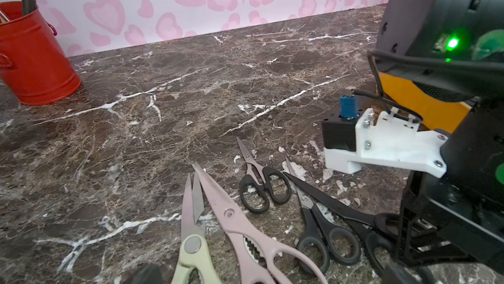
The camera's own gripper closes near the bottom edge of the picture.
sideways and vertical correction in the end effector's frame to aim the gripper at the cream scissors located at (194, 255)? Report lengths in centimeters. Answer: To center the cream scissors located at (194, 255) on the tool axis, the gripper moves 7.0 cm to the left and 9.7 cm down.
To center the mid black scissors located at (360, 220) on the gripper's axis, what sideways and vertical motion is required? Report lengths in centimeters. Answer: To line the gripper up with the mid black scissors located at (360, 220) in its own frame, it should move 9.6 cm to the right and 9.4 cm down.
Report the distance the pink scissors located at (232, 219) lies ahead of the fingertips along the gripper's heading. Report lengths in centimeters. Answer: About 12.5 cm.
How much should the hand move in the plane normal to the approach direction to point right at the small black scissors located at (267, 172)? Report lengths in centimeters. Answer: You'd move 0.4 cm to the left and 7.3 cm down.
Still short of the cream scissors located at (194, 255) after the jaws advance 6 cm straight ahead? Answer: yes
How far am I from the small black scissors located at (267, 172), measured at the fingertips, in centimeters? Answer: Around 19.4 cm, I'd say.
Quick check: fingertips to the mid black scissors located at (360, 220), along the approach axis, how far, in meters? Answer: Close to 0.126 m.
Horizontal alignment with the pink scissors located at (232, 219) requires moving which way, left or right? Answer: Left, I think.
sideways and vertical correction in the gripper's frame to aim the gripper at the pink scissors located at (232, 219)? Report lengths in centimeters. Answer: The in-plane displacement from the gripper axis to the pink scissors located at (232, 219) amounts to 4.0 cm to the left and 9.0 cm down.
